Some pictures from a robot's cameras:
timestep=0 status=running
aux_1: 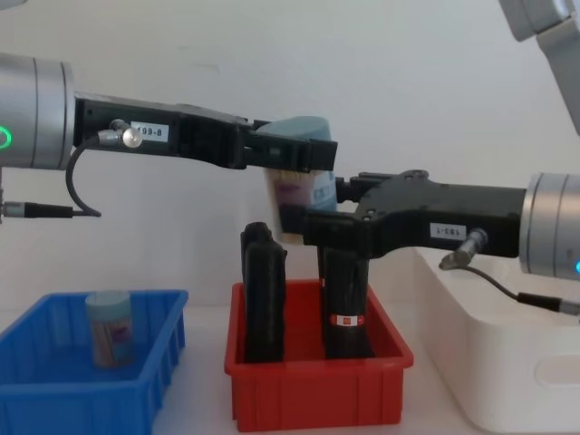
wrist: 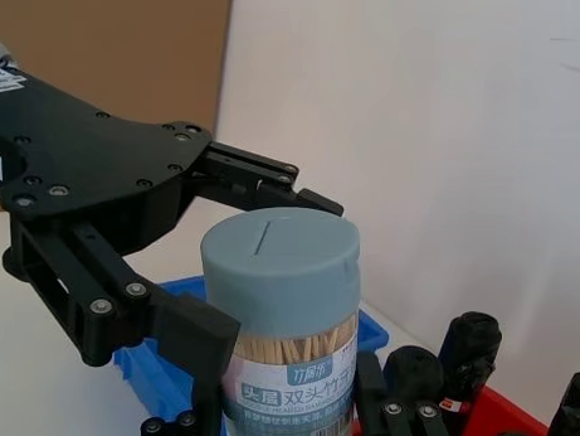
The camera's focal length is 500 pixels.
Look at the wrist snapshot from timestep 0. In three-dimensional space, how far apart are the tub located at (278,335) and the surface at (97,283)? 48 mm.
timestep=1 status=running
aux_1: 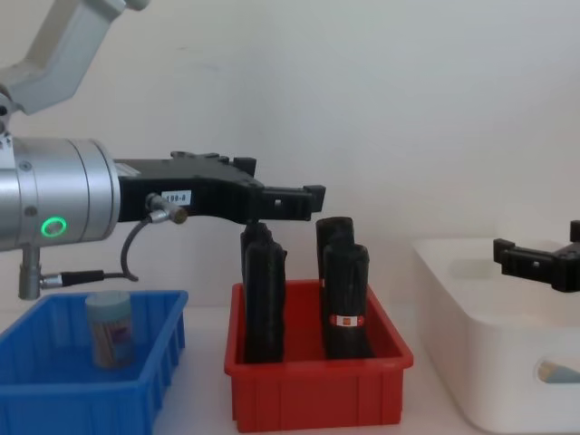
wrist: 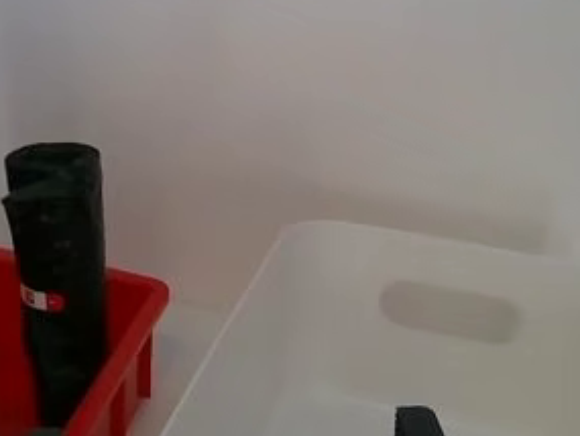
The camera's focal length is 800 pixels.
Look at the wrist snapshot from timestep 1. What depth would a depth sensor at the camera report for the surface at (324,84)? 499 mm.
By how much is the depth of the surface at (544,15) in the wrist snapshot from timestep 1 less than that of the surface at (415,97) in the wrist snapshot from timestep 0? 132 mm.
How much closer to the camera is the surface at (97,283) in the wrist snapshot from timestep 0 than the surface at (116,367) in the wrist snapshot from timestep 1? 279 mm.
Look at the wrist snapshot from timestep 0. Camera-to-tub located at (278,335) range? 130 mm.
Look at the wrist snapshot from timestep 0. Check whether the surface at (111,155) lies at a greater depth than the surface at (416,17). No.
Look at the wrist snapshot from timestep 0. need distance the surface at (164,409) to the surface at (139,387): 60 mm.
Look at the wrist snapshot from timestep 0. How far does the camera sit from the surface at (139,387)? 439 mm.
